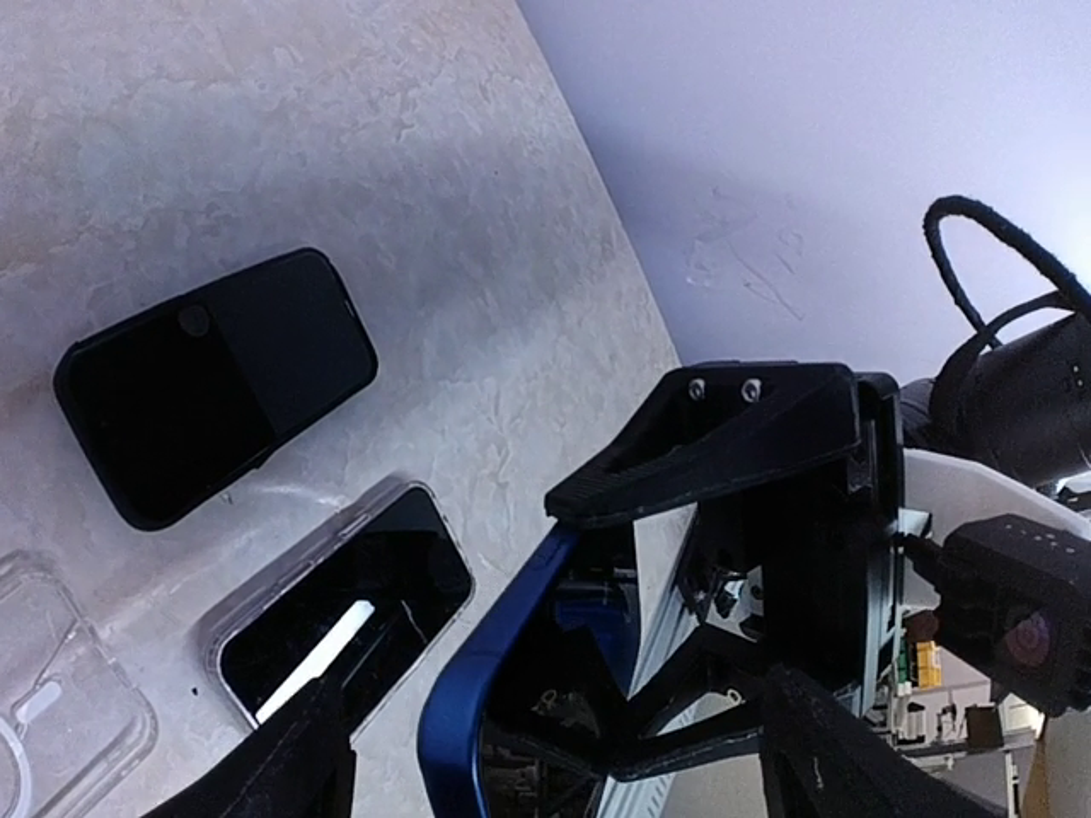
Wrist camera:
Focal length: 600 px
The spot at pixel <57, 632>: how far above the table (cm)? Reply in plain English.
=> Its height is 0.0 cm.
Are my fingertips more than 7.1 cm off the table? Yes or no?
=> Yes
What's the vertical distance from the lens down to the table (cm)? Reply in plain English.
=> It's 23.3 cm up.
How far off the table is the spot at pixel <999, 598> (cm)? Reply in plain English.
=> Its height is 25.1 cm.
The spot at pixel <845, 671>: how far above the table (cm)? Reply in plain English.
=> It's 20.6 cm up.
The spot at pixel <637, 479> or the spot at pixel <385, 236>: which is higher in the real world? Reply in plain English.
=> It's the spot at pixel <637, 479>.
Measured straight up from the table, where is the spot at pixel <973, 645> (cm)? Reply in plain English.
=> It's 24.4 cm up.
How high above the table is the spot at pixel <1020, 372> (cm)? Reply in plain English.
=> It's 28.5 cm up.
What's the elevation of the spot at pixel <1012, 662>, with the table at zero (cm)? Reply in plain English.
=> Its height is 25.3 cm.
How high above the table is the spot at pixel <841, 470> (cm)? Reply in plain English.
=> Its height is 21.4 cm.
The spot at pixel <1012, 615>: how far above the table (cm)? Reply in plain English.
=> Its height is 25.4 cm.
